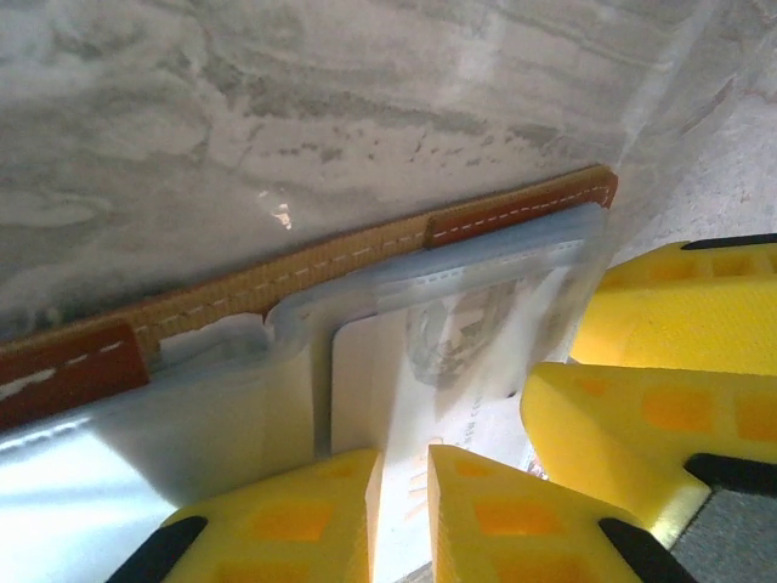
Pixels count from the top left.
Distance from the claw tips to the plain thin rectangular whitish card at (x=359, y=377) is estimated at 3 cm.
